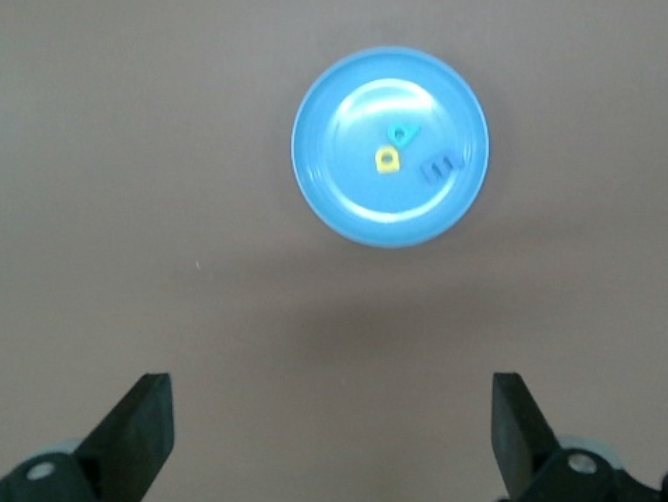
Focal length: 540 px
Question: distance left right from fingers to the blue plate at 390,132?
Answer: right 3.2cm

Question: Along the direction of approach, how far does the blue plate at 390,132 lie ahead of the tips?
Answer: 40.1cm

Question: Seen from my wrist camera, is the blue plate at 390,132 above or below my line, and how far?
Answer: up 7.6cm

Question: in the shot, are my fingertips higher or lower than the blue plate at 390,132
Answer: lower

